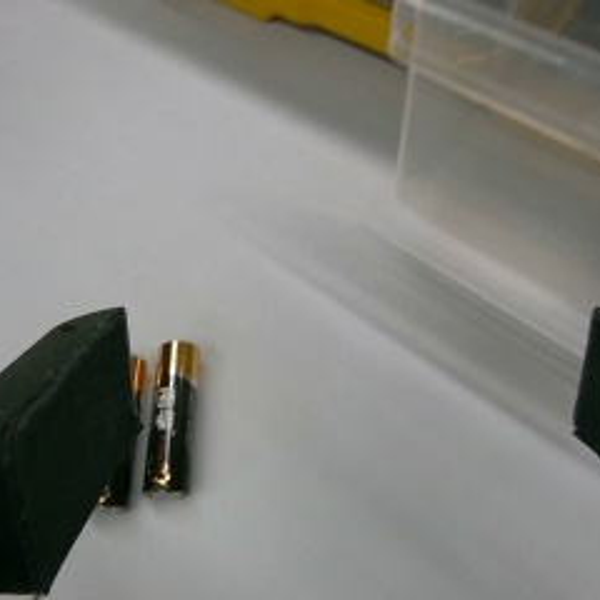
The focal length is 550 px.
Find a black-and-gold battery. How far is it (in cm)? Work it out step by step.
Pixel: (168, 448)
Opposite edges: (165, 497), (178, 340)
Apparent size = sqrt((178 - 165)**2 + (497 - 340)**2) = 158 px
Physical size ~ 5.0 cm
Depth = focal length * physical size / apparent size = 550 * 5.0 / 158 = 17.4 cm
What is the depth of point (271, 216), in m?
0.224
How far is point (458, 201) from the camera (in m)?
0.223
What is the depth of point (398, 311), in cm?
19.9
